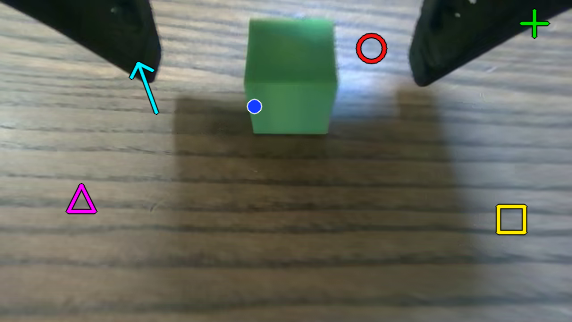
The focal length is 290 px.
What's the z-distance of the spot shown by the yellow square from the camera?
around 9 cm

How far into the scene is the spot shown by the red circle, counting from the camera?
around 12 cm

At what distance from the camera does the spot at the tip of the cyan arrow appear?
around 9 cm

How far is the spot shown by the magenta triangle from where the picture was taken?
around 10 cm

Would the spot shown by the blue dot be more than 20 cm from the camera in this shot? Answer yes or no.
no

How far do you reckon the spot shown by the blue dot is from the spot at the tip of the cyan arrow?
around 4 cm

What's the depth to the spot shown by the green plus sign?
around 7 cm

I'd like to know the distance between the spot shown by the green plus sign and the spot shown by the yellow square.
around 6 cm

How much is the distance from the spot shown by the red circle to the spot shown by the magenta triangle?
around 12 cm

